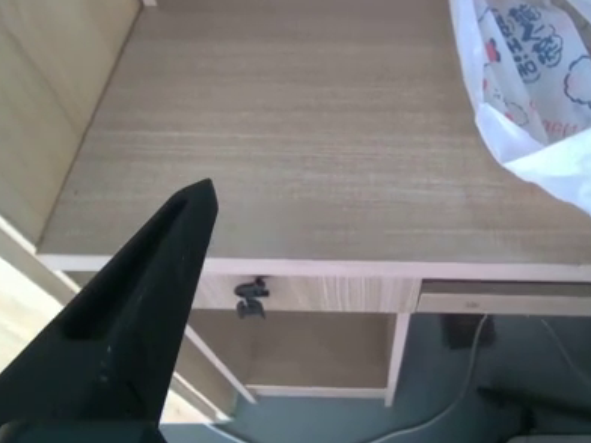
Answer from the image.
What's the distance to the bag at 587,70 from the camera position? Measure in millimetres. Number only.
423
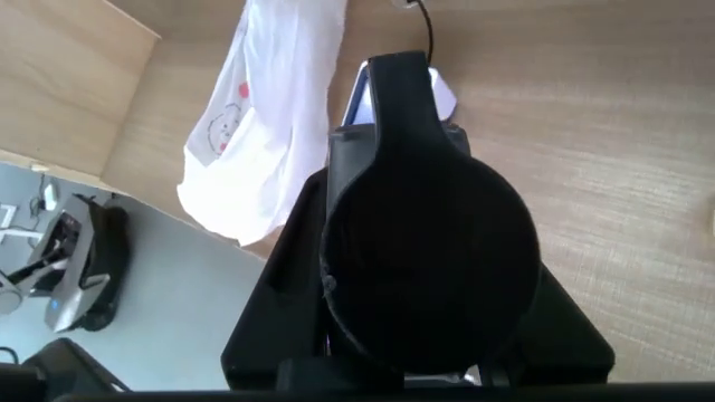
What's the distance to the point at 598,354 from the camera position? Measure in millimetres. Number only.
69
